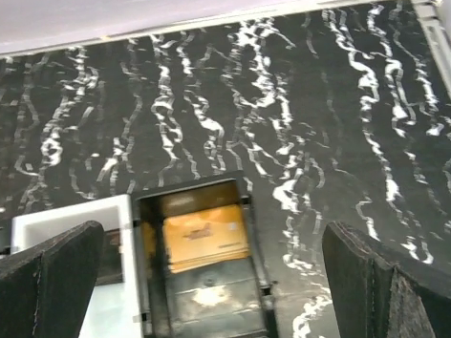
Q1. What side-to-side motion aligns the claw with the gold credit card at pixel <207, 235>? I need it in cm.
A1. 1.8 left

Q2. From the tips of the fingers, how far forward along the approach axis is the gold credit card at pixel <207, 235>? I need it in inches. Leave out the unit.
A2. 5.9

